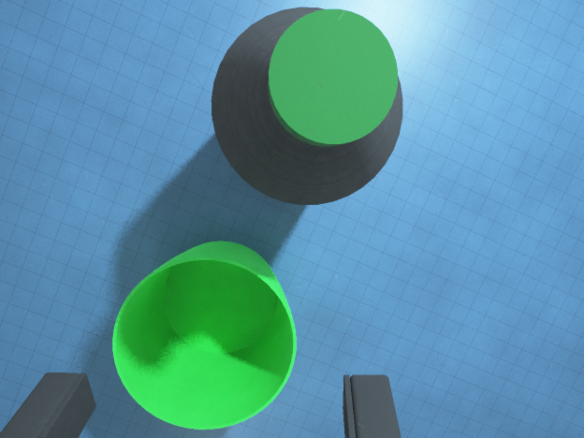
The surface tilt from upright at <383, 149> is 30°.
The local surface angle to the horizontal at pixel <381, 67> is 0°.
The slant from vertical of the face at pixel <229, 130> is 30°.
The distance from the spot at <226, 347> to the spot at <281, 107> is 9.2 inches.
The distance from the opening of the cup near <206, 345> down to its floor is 3.0 inches.
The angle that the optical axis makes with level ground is 82°.
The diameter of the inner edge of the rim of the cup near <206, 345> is 3.5 inches.
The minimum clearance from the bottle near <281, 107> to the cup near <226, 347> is 1.6 inches.
